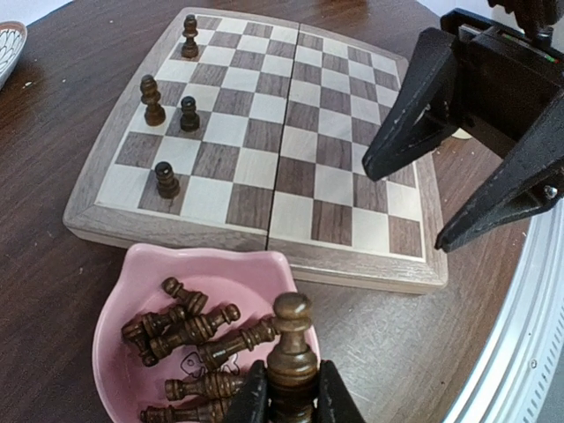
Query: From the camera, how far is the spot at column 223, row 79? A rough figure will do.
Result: About 24 cm.
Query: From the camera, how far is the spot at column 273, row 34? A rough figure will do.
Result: About 28 cm.
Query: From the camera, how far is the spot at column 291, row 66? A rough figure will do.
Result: About 26 cm.
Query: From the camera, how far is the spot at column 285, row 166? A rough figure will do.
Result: About 21 cm.
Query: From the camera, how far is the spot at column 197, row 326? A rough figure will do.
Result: About 16 cm.
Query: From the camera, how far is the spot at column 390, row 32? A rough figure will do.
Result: About 40 cm.
